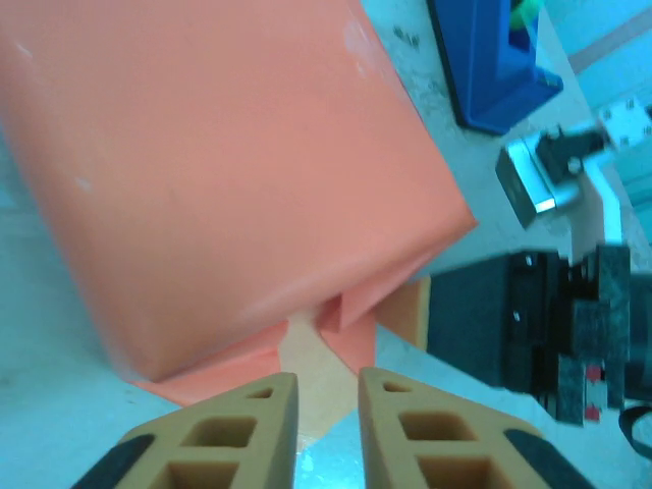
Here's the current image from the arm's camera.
1. Tell me the sideways offset of the orange folds located at (354, 341) relative to the end effector.
Right 1.6 centimeters
2. From the tips of the fingers, how far forward along the approach axis is the orange folds located at (354, 341)?
Approx. 10.5 centimeters
